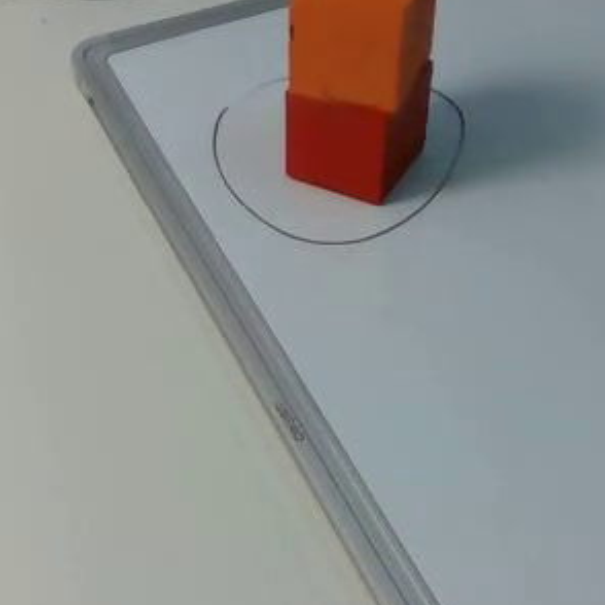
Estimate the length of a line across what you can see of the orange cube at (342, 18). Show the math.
Actual size ≈ 6.1 cm
Endpoints: (290, 10), (431, 34)
Size in pixels = √((431 − 290)² + (34 − 10)²) = 143 px
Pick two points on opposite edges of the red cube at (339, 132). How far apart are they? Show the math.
Actual size ≈ 6.5 cm
Endpoints: (287, 132), (424, 132)
Size in pixels = 424 − 287 = 137 px
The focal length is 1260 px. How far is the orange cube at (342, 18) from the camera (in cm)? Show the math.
Depth = focal length × actual size ÷ size in pixels = 1260 × 6.1 ÷ 143 = 53.7 cm
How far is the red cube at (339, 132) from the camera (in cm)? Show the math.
Depth = focal length × actual size ÷ size in pixels = 1260 × 6.5 ÷ 137 = 59.8 cm
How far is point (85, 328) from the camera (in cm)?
54.8
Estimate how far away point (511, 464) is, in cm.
48.1
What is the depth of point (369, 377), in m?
0.52
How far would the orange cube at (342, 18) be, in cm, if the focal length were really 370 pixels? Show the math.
Depth = focal length × actual size ÷ size in pixels = 370 × 6.1 ÷ 143 = 15.8 cm
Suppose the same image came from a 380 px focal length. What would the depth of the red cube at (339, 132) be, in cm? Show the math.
Depth = focal length × actual size ÷ size in pixels = 380 × 6.5 ÷ 137 = 18.0 cm
